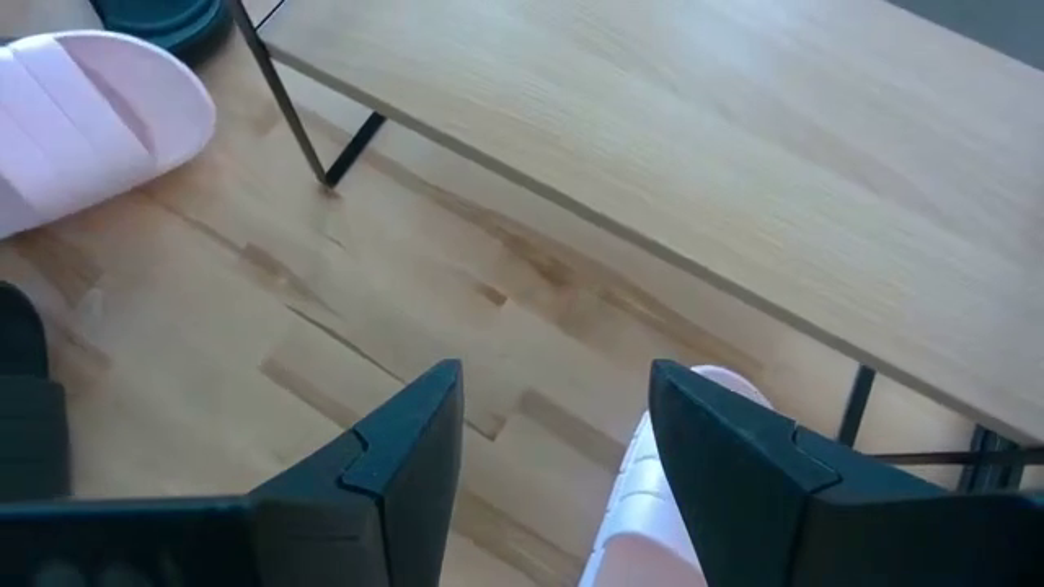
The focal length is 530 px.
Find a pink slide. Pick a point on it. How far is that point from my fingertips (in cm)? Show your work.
Where the fingertips would meet: pixel (571, 384), depth ≈ 10.9 cm
Pink slide: pixel (106, 106), depth ≈ 33.1 cm
Forward = object depth - fingertip depth = 33.1 - 10.9 = 22.2 cm
Right of the fingertips ≈ -27.0 cm
Down from the fingertips ≈ -13.6 cm
Straight-line distance = sqrt(forward^2 + right^2 + down^2) = sqrt(22.2^2 + (-27.0)^2 + (-13.6)^2) = 37.5 cm
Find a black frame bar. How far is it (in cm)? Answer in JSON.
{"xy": [328, 176], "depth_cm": 39.3}
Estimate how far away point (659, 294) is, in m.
0.38
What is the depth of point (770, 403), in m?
0.36
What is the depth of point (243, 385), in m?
0.34
